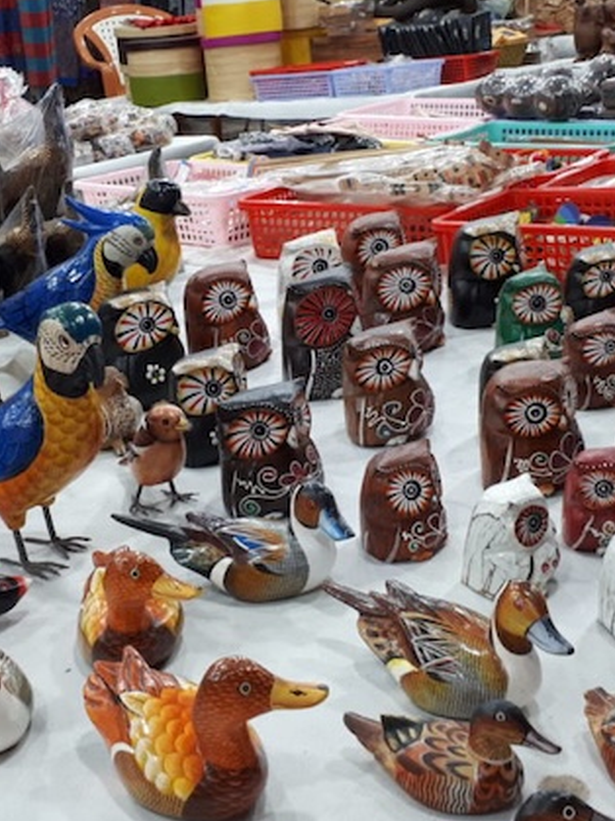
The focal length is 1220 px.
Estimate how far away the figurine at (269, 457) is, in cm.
89.2
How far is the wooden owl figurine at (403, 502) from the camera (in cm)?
95.7
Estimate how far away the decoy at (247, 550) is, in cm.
74.2
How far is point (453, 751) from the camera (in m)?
0.655
